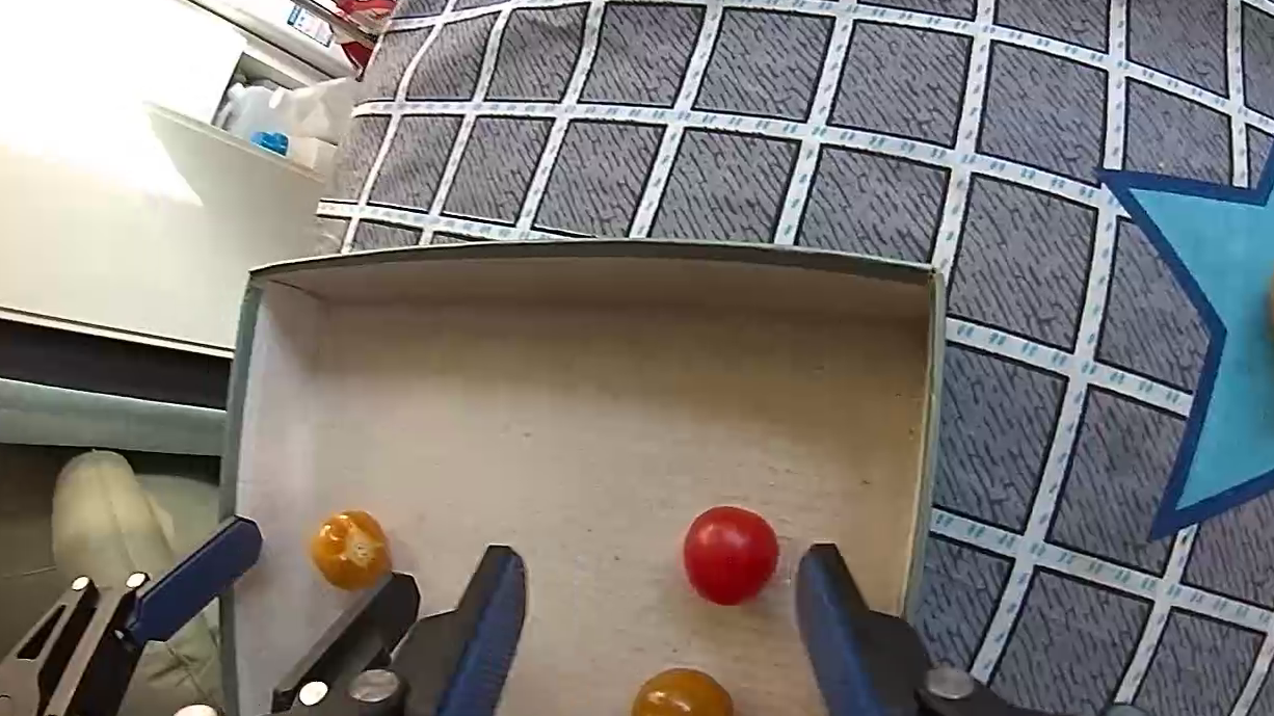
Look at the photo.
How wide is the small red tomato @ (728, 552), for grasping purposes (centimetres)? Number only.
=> 2.1
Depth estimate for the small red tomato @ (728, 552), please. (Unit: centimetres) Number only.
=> 13.3
